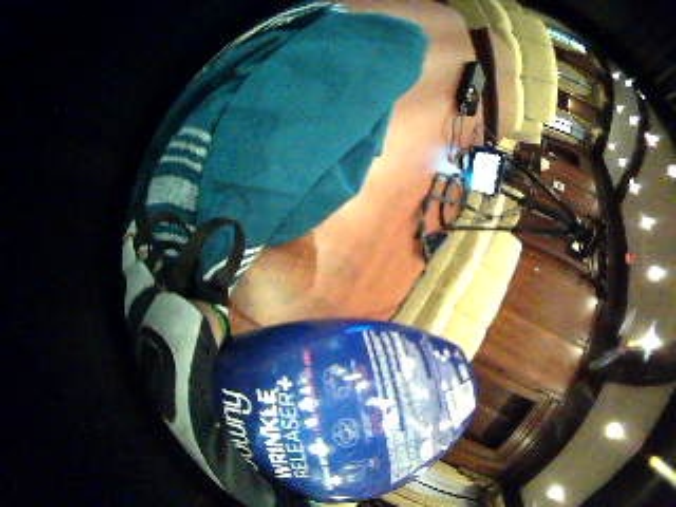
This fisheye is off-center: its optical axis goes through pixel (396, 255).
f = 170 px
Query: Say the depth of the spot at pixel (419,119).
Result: 19.8cm
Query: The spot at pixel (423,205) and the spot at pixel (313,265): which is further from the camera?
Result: the spot at pixel (423,205)
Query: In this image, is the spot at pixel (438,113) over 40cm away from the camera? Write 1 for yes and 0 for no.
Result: 0
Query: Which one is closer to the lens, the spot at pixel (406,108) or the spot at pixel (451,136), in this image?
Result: the spot at pixel (406,108)
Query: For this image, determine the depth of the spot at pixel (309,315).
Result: 21.1cm
